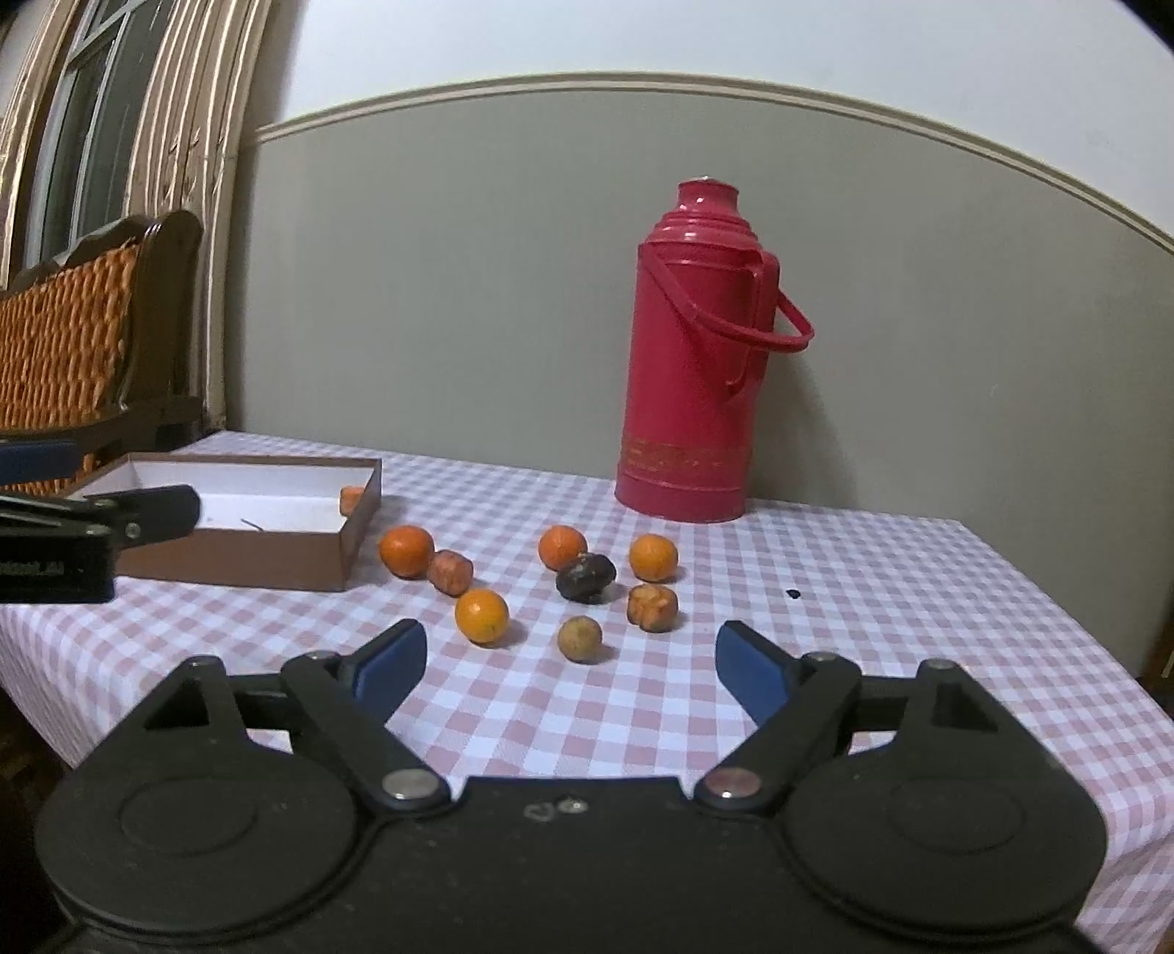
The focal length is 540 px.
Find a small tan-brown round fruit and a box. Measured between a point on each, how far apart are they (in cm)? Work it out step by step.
Small tan-brown round fruit: pixel (580, 637), depth ≈ 29.8 cm
Box: pixel (266, 541), depth ≈ 33.6 cm
Gap in the image plane ≈ 22.3 cm
Depth gap = 33.6 − 29.8 = 3.8 cm
Distance = √(gap in the image plane² + depth gap²) = √(22.3² + 3.8²) = 22.6 cm
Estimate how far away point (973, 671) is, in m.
0.286
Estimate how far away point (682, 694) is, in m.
0.280
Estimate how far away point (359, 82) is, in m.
0.655
